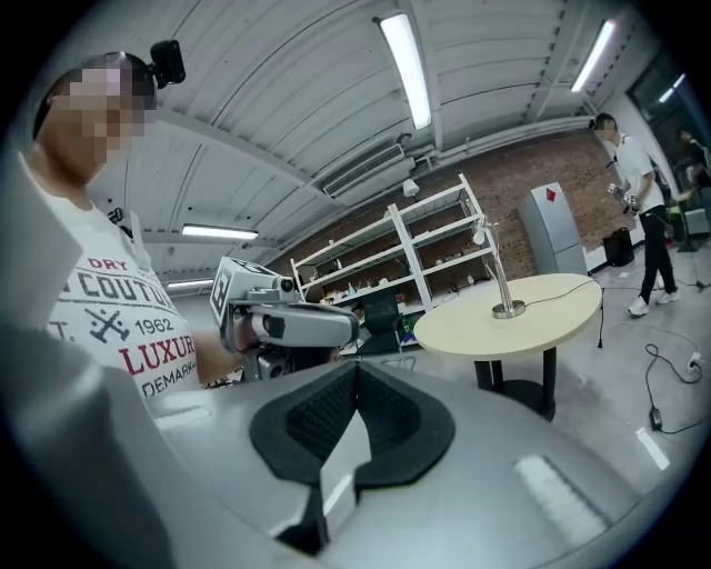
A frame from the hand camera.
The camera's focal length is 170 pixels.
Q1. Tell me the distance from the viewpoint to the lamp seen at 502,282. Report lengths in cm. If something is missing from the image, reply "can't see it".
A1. 54

